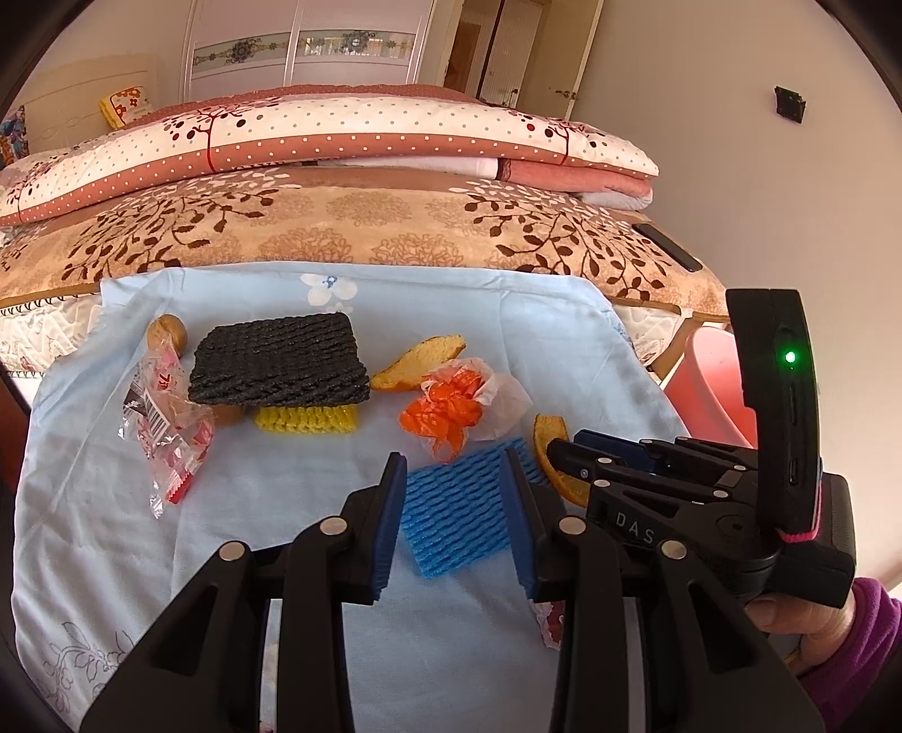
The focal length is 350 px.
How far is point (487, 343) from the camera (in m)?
0.27
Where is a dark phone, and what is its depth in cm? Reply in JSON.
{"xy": [646, 230], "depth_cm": 55.7}
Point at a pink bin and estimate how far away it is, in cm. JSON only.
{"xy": [703, 390], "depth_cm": 23.7}
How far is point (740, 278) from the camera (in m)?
1.03
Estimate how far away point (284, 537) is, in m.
0.14
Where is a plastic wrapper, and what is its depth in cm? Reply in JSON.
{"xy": [468, 400], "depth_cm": 17.5}
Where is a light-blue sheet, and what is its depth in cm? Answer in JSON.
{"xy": [449, 652], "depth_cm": 11.7}
